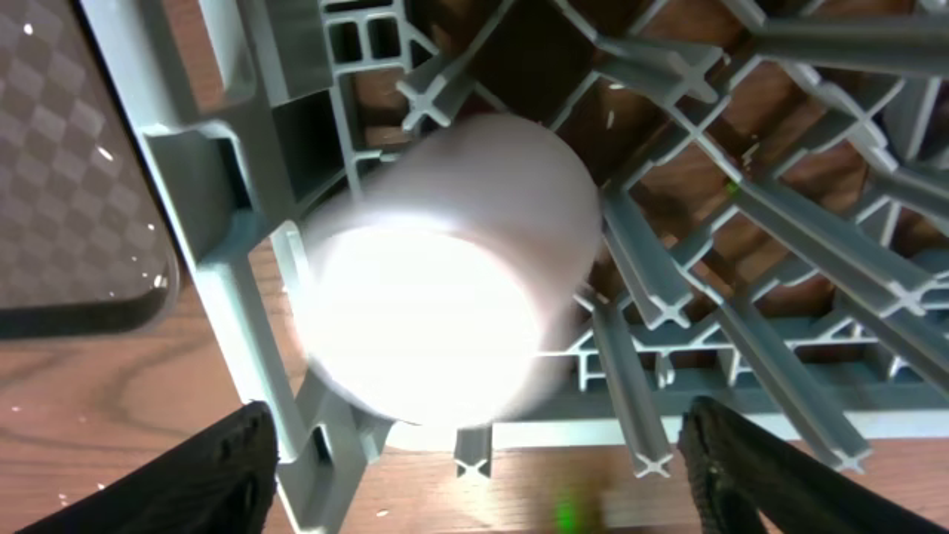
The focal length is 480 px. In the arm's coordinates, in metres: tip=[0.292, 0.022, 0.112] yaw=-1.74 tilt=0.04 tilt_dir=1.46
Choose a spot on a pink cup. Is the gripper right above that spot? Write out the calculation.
Pink cup: at (444, 282)
Where the gripper would land: (473, 377)
Error right in the image ≈ -0.007 m
Error up in the image ≈ 0.023 m
Image right, in the arm's axes = (cos(yaw), sin(yaw)) = (cos(-1.74), sin(-1.74)) = (-0.168, -0.986)
Image up, in the arm's axes = (-sin(yaw), cos(yaw)) = (0.986, -0.168)
Move = error right * image right + error up * image up = -0.007 * (-0.168, -0.986) + 0.023 * (0.986, -0.168) = (0.024, 0.003) m
New position = tip + move = (0.292, 0.022) + (0.024, 0.003) = (0.316, 0.025) m
Length of the move = sqrt(0.024^2 + 0.003^2) = 0.024 m
Lined up (within 0.02 m)? 0.024 >= 0.02, so no
